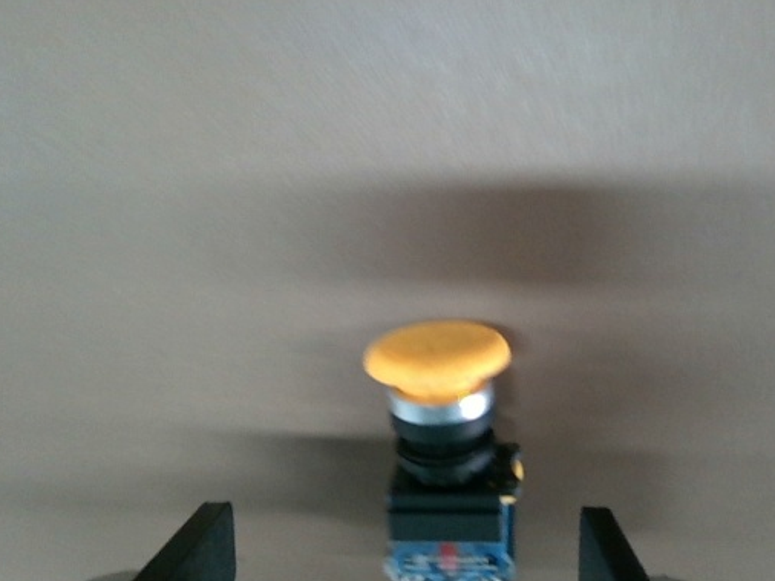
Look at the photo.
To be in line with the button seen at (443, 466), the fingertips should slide 0.9 cm right.
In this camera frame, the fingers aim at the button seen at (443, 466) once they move up.
